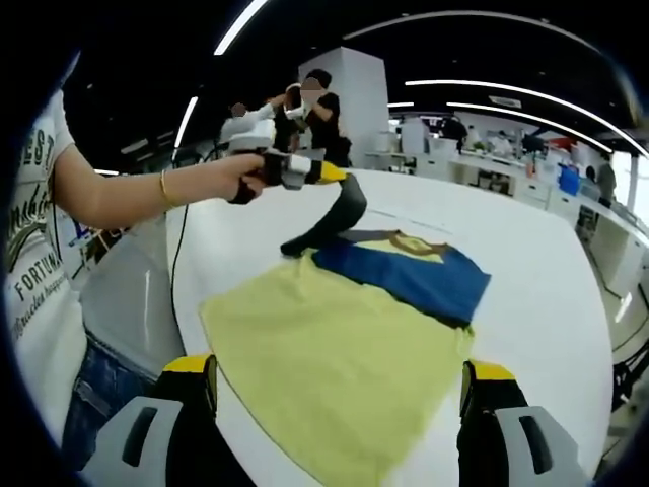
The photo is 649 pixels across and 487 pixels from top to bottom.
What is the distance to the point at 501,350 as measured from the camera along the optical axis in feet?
0.64

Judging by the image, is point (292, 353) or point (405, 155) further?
point (405, 155)

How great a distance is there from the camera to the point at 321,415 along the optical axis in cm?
17.1

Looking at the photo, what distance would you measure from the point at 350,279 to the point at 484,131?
21.755 feet

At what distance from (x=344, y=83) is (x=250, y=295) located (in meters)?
3.13

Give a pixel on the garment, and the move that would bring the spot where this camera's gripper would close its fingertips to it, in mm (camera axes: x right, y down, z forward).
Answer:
[345, 355], offset (0, 54, 104)

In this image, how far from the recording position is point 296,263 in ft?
1.34

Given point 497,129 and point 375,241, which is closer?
point 375,241

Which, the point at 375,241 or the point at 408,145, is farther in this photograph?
the point at 408,145

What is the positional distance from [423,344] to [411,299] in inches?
2.95

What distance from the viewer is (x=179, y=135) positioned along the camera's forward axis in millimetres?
3451

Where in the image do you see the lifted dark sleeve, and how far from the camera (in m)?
(341,218), 0.346 m

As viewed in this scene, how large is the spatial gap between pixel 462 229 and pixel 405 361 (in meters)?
0.41

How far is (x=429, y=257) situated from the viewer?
1.245 feet

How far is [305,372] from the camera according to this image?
0.22 m

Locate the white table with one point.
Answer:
(527, 254)

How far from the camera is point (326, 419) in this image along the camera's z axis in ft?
0.55

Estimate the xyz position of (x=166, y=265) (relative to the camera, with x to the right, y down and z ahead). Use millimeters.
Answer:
(-481, 13, 476)

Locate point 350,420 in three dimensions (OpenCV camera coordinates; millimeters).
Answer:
(14, 153, 164)

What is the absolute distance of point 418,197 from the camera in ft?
2.37
